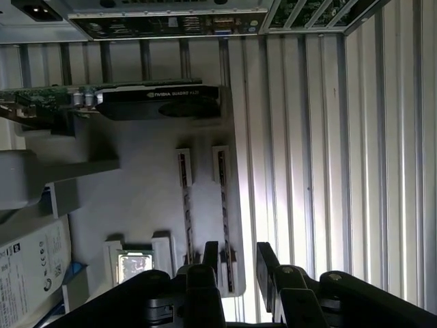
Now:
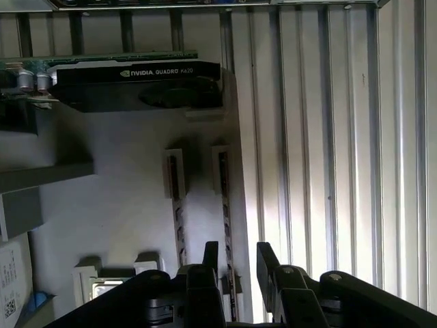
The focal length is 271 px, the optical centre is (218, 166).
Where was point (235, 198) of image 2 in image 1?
[231, 188]
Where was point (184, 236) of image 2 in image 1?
[191, 217]
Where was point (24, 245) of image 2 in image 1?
[65, 224]
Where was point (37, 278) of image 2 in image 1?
[74, 251]
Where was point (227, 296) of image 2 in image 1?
[224, 264]
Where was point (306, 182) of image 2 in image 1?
[289, 175]
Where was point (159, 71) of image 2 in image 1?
[174, 93]
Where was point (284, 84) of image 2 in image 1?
[270, 96]
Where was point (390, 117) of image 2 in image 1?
[356, 123]
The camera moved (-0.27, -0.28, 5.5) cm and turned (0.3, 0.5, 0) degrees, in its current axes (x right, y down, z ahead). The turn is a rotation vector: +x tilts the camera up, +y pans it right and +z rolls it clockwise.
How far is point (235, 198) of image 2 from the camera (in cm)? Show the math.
Same point in image 1: (231, 188)
Lens distortion: small
Without the rotation = (231, 188) rotated by (-0.3, -0.5, 0) degrees = (229, 189)
Disparity in y = 189 - 198 = -9 px, too small to triangulate
Depth by eye ≈ 21.7 cm
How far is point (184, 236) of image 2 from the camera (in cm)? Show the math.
Same point in image 1: (191, 217)
Lens distortion: small
Without the rotation = (191, 217) rotated by (-0.3, -0.5, 0) degrees = (189, 219)
Disparity in y = 219 - 236 = -17 px
Pixels from centre = 219 - 166 = 53 px
Depth = (focal length * move down - pixels from centre * move ahead) / disparity = (271 * (-0.28) - 53 * 5.5) / (-17) = (-75.88 - 291.5) / (-17) = -367.38 / (-17) = 21.6 cm
